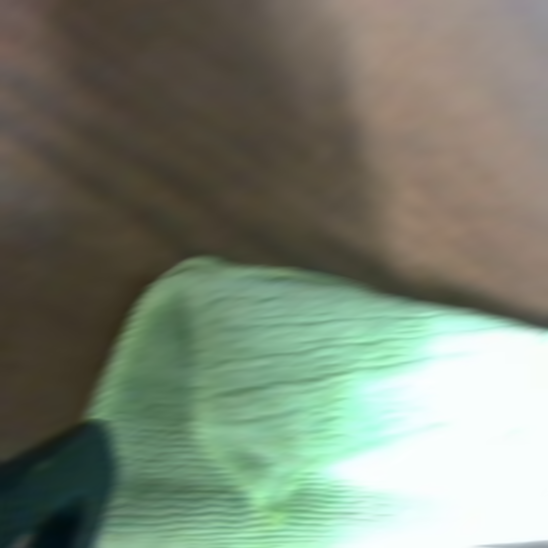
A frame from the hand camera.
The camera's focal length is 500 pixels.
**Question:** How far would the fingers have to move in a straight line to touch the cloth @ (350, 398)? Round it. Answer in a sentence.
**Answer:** Measured at the fingertips, my distance to the cloth @ (350, 398) is 8 centimeters.

